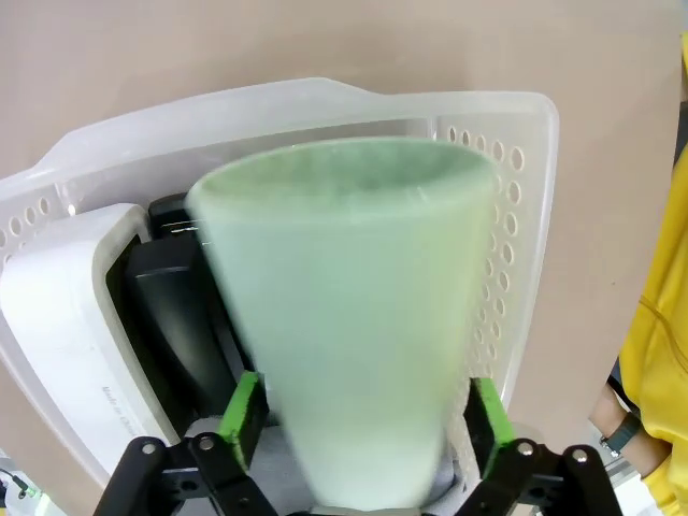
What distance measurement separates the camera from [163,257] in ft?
0.423

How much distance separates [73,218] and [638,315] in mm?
444

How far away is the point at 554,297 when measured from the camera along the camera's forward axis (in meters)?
0.239

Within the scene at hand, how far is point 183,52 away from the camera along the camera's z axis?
139 mm

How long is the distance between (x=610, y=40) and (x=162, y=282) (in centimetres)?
25.9

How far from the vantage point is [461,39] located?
155mm

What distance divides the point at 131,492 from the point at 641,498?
3.918 feet

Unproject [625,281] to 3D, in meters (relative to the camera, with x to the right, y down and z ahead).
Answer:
(0.220, 0.011, 0.249)

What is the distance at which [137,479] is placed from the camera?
76 millimetres

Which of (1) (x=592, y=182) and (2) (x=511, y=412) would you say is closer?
(1) (x=592, y=182)

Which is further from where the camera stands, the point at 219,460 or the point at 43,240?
the point at 43,240

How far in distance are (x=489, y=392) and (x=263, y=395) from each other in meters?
0.086

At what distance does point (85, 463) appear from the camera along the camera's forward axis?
14.3 cm

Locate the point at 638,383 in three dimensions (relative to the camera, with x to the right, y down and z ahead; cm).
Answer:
(31.6, 12.5, 32.0)

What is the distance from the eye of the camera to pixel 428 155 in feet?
0.343

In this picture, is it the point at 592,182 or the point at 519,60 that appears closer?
the point at 519,60

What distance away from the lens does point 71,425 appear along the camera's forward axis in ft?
0.435

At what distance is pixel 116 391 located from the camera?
124mm

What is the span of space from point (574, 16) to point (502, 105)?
130mm

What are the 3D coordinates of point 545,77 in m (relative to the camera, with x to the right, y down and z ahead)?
(0.105, -0.099, 0.168)

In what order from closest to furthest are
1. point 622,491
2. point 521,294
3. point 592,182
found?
point 521,294, point 592,182, point 622,491

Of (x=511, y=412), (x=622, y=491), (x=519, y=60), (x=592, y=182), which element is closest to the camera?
(x=519, y=60)

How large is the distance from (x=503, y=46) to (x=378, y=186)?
0.385 ft
